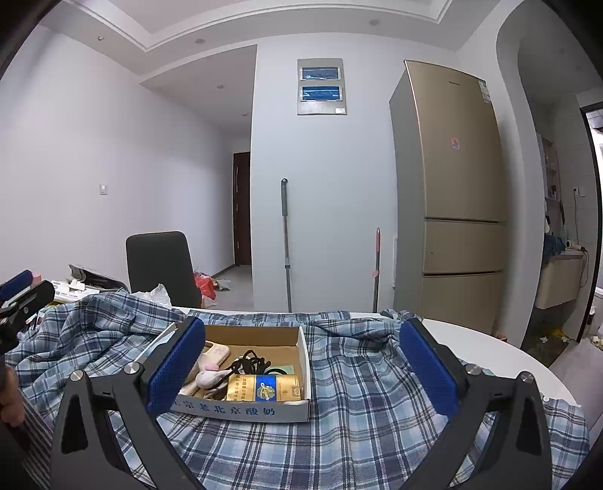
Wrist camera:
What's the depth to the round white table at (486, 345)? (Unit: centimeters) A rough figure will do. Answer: 31 centimeters
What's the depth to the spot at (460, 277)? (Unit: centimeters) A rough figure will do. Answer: 90 centimeters
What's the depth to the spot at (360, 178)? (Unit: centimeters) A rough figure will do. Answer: 138 centimeters
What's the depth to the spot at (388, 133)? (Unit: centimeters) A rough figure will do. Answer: 131 centimeters
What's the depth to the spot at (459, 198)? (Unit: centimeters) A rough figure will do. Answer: 85 centimeters
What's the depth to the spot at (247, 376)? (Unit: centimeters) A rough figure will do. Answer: 25 centimeters
